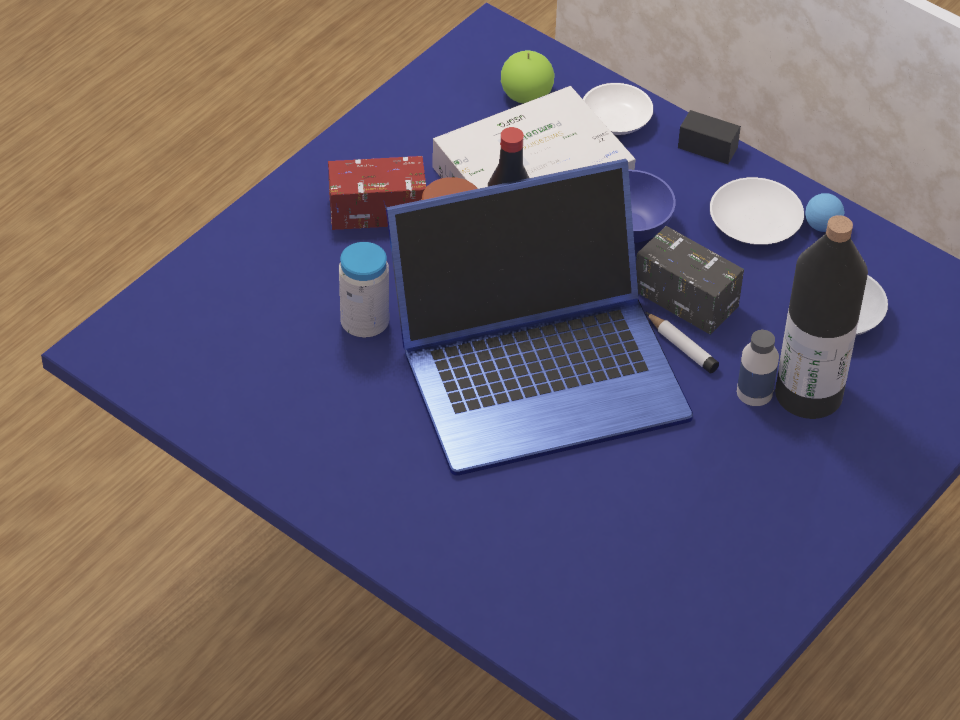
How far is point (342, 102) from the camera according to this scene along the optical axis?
14.547 feet

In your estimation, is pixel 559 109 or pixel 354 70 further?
pixel 354 70

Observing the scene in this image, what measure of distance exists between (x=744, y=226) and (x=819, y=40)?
360 millimetres

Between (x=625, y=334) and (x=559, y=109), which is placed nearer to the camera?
(x=625, y=334)

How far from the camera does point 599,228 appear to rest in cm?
320.4

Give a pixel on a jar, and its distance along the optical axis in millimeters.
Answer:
(364, 289), 3147 millimeters

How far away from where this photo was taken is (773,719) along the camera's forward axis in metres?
3.575

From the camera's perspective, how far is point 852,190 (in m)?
3.698

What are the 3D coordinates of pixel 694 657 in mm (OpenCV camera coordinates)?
(254, 352, 2896)

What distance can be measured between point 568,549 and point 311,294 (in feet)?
1.763

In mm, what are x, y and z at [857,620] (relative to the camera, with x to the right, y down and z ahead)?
(570, 393, 3695)

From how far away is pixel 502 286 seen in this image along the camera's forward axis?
125.91 inches

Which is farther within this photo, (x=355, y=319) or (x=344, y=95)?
(x=344, y=95)

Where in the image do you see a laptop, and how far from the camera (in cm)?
[529, 318], 322.9 cm

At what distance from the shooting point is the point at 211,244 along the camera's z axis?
10.926 ft

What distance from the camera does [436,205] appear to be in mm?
3124

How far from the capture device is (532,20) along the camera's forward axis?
459.4cm

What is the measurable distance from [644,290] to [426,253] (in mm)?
318

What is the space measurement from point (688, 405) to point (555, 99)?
552 mm
